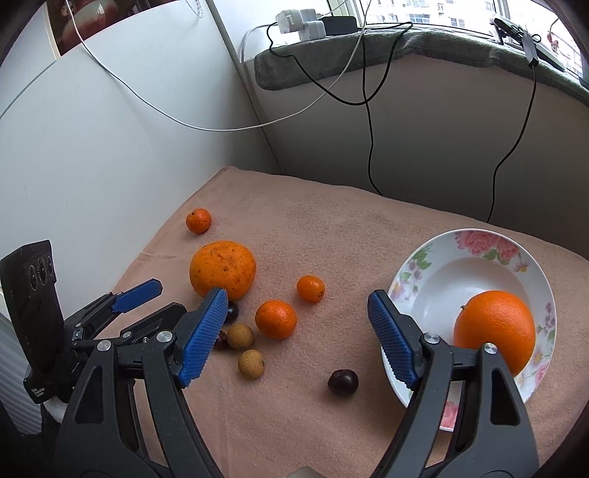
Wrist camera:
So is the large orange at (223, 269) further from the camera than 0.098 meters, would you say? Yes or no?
Yes.
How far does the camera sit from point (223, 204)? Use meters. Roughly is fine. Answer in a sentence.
Point (223, 204) has a depth from the camera of 0.36 meters.
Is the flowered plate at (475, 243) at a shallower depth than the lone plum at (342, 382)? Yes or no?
No.
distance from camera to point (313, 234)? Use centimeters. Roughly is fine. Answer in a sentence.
The distance between the lens and point (313, 234) is 26 centimeters.
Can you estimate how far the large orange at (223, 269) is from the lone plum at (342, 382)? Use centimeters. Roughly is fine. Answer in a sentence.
The vector from the lone plum at (342, 382) to the large orange at (223, 269) has a length of 15 centimeters.
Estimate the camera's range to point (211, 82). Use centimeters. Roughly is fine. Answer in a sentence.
The camera is separated from point (211, 82) by 35 centimeters.
